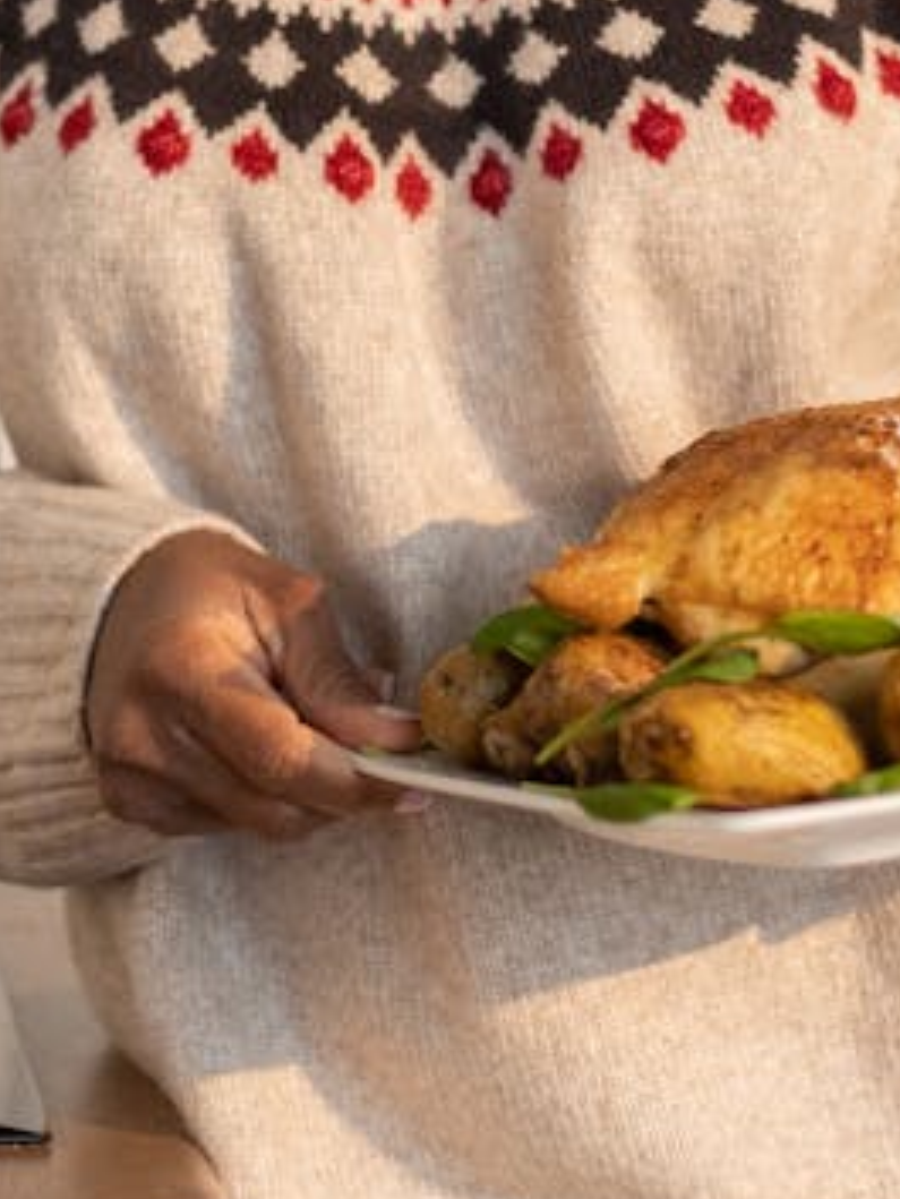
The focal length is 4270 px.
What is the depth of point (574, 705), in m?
0.943
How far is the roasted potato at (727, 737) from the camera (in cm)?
89.6
